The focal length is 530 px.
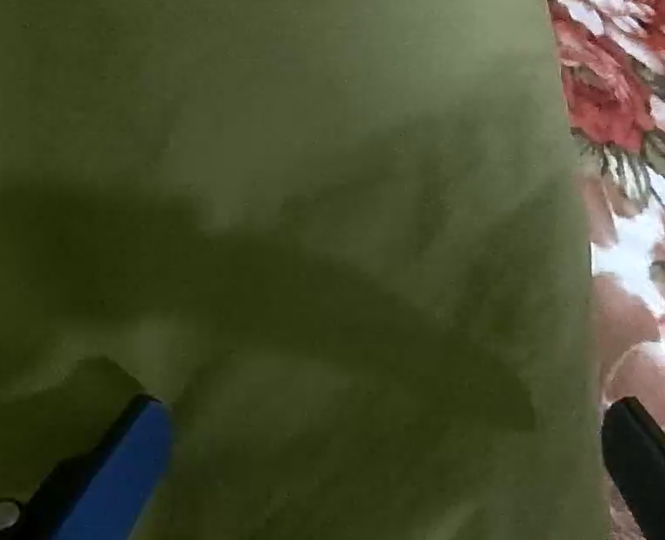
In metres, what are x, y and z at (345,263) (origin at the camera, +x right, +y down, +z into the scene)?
(0.003, -0.002, 0.140)

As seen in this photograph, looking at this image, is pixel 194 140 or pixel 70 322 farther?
pixel 194 140

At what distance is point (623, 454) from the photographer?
93 millimetres

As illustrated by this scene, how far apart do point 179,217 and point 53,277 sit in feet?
0.118

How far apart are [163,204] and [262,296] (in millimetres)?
35

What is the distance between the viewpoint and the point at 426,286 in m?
0.141

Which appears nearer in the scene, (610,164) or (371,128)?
(371,128)

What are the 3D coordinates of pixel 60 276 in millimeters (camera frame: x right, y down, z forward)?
(-67, 2, 120)

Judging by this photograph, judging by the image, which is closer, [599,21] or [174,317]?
[174,317]

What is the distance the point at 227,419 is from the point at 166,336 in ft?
0.079

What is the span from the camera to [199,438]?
116mm

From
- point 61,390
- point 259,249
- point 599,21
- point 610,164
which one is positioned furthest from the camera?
point 599,21

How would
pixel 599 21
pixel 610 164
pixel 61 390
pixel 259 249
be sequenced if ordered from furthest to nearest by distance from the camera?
1. pixel 599 21
2. pixel 610 164
3. pixel 259 249
4. pixel 61 390

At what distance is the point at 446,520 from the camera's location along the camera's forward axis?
11.5 cm

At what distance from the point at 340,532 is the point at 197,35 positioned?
13.8cm

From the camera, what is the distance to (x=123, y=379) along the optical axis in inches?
4.55

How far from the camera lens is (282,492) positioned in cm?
11.5

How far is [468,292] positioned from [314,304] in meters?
0.042

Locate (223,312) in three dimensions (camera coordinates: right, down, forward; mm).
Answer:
(-26, 10, 128)

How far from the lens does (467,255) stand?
14.6 cm

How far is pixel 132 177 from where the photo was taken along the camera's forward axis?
0.427 feet

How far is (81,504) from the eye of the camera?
7.4 centimetres

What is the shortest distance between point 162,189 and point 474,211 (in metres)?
0.088
